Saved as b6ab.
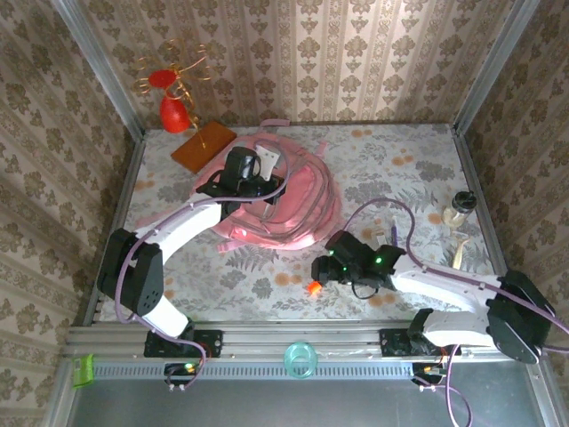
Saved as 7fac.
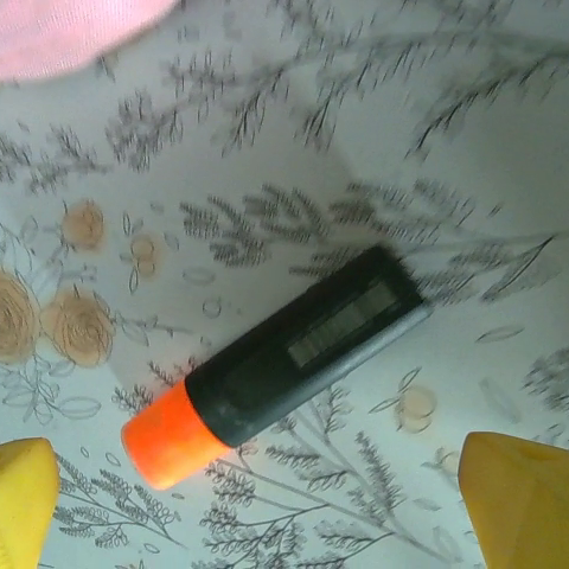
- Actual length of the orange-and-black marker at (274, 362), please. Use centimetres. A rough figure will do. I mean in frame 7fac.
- 10 cm.
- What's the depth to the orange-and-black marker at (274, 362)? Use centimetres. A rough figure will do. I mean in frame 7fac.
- 13 cm.
